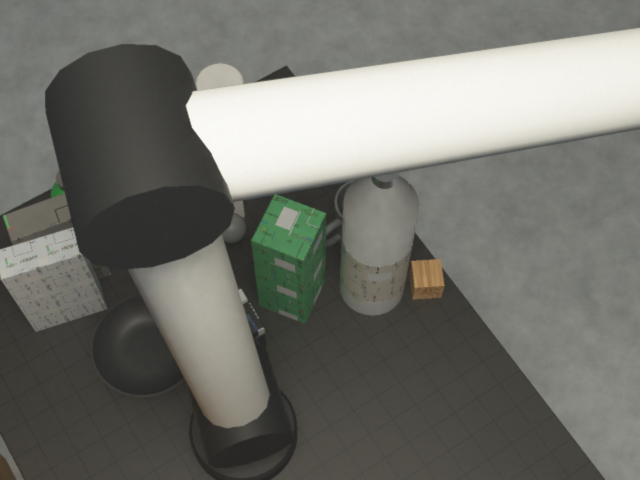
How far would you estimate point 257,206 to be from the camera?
4.803 feet

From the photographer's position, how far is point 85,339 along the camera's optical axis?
137.4cm

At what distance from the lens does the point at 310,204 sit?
1.47 meters

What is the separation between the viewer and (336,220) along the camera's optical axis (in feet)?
4.51

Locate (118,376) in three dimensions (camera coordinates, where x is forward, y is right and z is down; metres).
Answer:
(1.341, -0.261, 0.177)

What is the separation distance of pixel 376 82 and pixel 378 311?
701 millimetres

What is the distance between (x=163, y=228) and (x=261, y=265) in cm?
60.7

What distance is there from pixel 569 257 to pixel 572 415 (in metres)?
0.38

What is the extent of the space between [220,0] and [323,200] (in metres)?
1.41

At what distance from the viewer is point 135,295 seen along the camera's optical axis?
54.03 inches

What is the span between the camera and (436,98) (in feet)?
2.35

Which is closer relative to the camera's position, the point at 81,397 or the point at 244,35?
the point at 81,397

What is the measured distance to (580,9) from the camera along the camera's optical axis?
2714 mm

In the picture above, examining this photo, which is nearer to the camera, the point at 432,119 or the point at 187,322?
the point at 432,119

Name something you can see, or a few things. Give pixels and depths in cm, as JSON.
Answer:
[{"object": "cube", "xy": [426, 279], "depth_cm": 137.2}, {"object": "box", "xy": [51, 280], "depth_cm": 127.1}]

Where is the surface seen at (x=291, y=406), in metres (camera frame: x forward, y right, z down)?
(1.301, -0.036, 0.209)

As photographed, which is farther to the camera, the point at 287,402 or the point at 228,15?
the point at 228,15

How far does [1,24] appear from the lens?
8.814 ft
